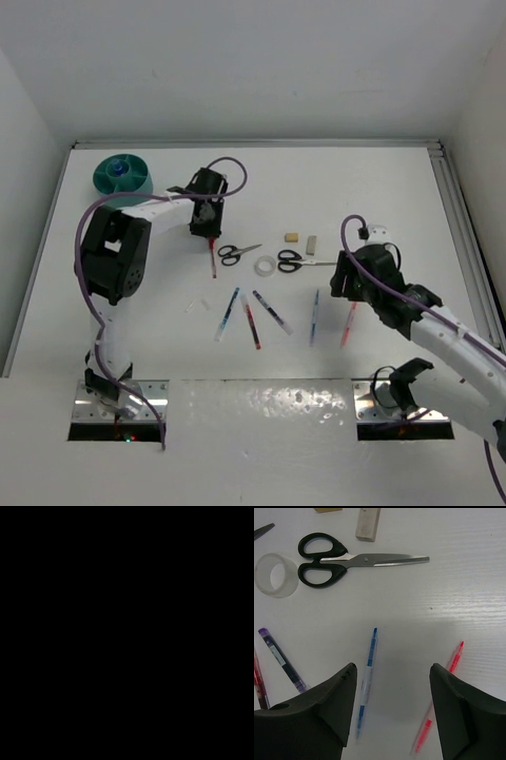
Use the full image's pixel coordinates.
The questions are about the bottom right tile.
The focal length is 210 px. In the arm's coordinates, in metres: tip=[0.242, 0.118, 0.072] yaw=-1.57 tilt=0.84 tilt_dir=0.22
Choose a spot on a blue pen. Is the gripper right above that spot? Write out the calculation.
Blue pen: pixel (367, 676)
Spot straight below the gripper: (411, 654)
Error right in the image ~ -0.051 m
Error up in the image ~ -0.027 m
Image right, in the arm's axes = (cos(yaw), sin(yaw)) = (cos(-1.57), sin(-1.57)) = (0.001, -1.000)
Image up, in the arm's axes = (-sin(yaw), cos(yaw)) = (1.000, 0.001)
Move = error right * image right + error up * image up = -0.051 * (0.001, -1.000) + (-0.027) * (1.000, 0.001) = (-0.027, 0.051) m
New position = tip + move = (0.242, 0.118) + (-0.027, 0.051) = (0.215, 0.169) m
Distance to move = sqrt((-0.027)**2 + 0.051**2) = 0.058 m
Lined up (within 0.02 m)? 0.058 >= 0.02, so no
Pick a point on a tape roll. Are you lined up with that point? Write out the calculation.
Tape roll: pixel (275, 582)
Spot straight below the gripper: (411, 654)
Error right in the image ~ -0.176 m
Error up in the image ~ 0.091 m
Image right, in the arm's axes = (cos(yaw), sin(yaw)) = (cos(-1.57), sin(-1.57)) = (0.001, -1.000)
Image up, in the arm's axes = (-sin(yaw), cos(yaw)) = (1.000, 0.001)
Move = error right * image right + error up * image up = -0.176 * (0.001, -1.000) + 0.091 * (1.000, 0.001) = (0.091, 0.176) m
New position = tip + move = (0.242, 0.118) + (0.091, 0.176) = (0.333, 0.294) m
Distance to move = sqrt(0.091**2 + 0.176**2) = 0.198 m
Lined up (within 0.02 m)? 0.198 >= 0.02, so no
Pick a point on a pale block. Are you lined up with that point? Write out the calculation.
Pale block: pixel (368, 523)
Spot straight below the gripper: (411, 654)
Error right in the image ~ -0.045 m
Error up in the image ~ 0.144 m
Image right, in the arm's axes = (cos(yaw), sin(yaw)) = (cos(-1.57), sin(-1.57)) = (0.001, -1.000)
Image up, in the arm's axes = (-sin(yaw), cos(yaw)) = (1.000, 0.001)
Move = error right * image right + error up * image up = -0.045 * (0.001, -1.000) + 0.144 * (1.000, 0.001) = (0.144, 0.045) m
New position = tip + move = (0.242, 0.118) + (0.144, 0.045) = (0.386, 0.163) m
Distance to move = sqrt(0.144**2 + 0.045**2) = 0.151 m
Lined up (within 0.02 m)? 0.151 >= 0.02, so no
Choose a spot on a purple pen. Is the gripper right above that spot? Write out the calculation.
Purple pen: pixel (280, 660)
Spot straight below the gripper: (411, 654)
Error right in the image ~ -0.167 m
Error up in the image ~ -0.011 m
Image right, in the arm's axes = (cos(yaw), sin(yaw)) = (cos(-1.57), sin(-1.57)) = (0.001, -1.000)
Image up, in the arm's axes = (-sin(yaw), cos(yaw)) = (1.000, 0.001)
Move = error right * image right + error up * image up = -0.167 * (0.001, -1.000) + (-0.011) * (1.000, 0.001) = (-0.011, 0.167) m
New position = tip + move = (0.242, 0.118) + (-0.011, 0.167) = (0.231, 0.285) m
Distance to move = sqrt((-0.011)**2 + 0.167**2) = 0.167 m
Lined up (within 0.02 m)? 0.167 >= 0.02, so no
